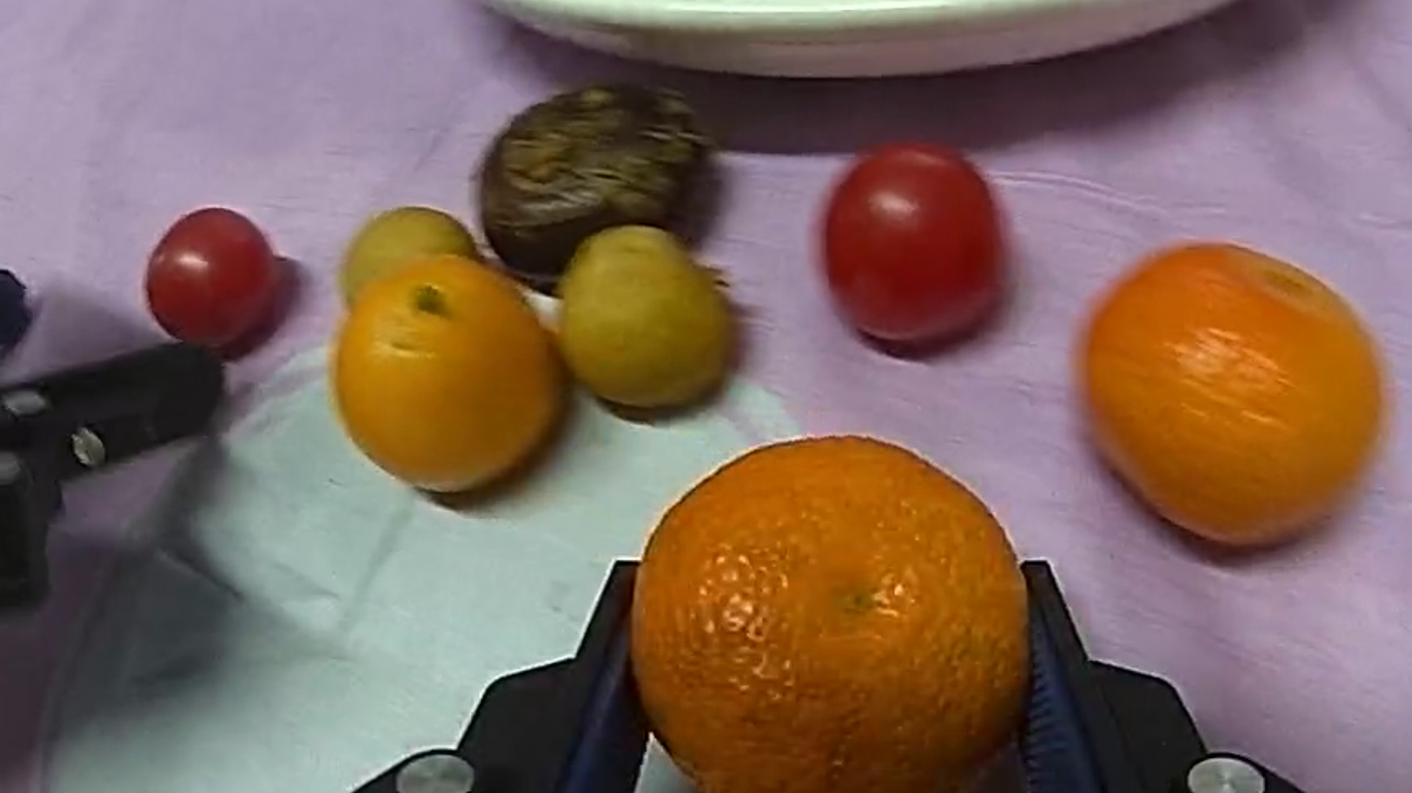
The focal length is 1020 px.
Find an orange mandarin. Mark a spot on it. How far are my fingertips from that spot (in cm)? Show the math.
Where the fingertips would meet: pixel (843, 613), depth ≈ 12.9 cm
Orange mandarin: pixel (834, 636), depth ≈ 9.4 cm
Ahead = object depth - fingertip depth = 9.4 - 12.9 = -3.5 cm
Right of the fingertips ≈ -0.1 cm
Down from the fingertips ≈ -0.8 cm
Total distance = sqrt(ahead^2 + right^2 + down^2) = sqrt((-3.5)^2 + (-0.1)^2 + (-0.8)^2) = 3.6 cm
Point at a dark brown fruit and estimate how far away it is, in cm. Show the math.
Location: (591, 182)
Edge pixels: (480, 226), (695, 120)
Apparent size = sqrt((695 - 480)^2 + (226 - 120)^2) = 240 px
Physical size ≈ 4.1 cm
Depth = focal length * physical size / apparent size = 1020 * 4.1 / 240 = 17.4 cm
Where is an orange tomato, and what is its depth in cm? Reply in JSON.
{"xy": [445, 372], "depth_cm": 13.2}
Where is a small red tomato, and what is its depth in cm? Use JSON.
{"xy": [210, 276], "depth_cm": 16.8}
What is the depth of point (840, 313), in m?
0.165
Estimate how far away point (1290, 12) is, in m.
0.199
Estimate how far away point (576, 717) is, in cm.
8.7
